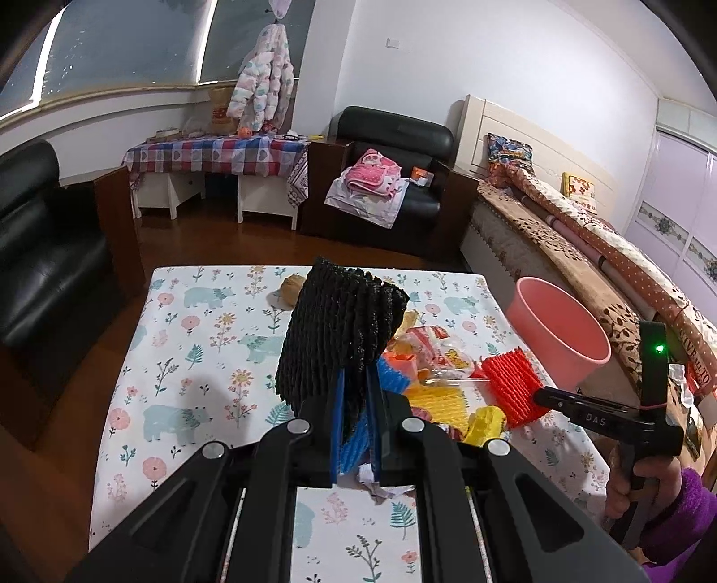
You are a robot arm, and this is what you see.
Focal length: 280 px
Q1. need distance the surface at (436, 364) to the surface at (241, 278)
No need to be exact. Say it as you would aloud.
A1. Ten inches.

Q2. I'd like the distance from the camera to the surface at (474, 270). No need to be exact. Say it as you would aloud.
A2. Fifty-two inches.

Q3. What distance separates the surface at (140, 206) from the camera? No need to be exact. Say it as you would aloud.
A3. Fifty-six inches.

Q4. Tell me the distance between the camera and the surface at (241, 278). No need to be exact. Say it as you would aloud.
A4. Thirteen inches.

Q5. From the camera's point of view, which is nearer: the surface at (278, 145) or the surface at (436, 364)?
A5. The surface at (436, 364).

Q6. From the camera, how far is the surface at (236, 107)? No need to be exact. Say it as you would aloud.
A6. Forty-seven inches.

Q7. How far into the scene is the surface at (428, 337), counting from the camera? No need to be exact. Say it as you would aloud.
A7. Eleven inches.

